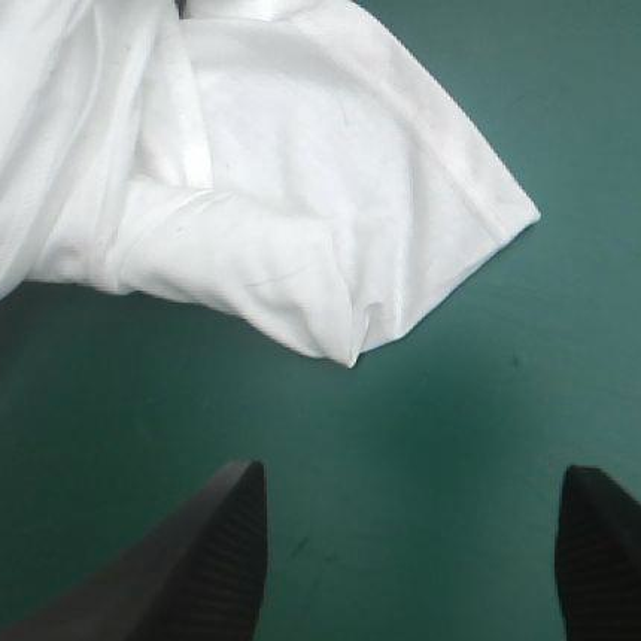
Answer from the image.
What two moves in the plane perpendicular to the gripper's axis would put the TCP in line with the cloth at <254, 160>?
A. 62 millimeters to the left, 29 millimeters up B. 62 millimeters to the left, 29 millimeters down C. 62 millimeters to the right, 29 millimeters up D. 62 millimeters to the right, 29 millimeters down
A
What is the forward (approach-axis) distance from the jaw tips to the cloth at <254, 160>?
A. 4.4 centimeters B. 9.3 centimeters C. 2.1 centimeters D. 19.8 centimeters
D
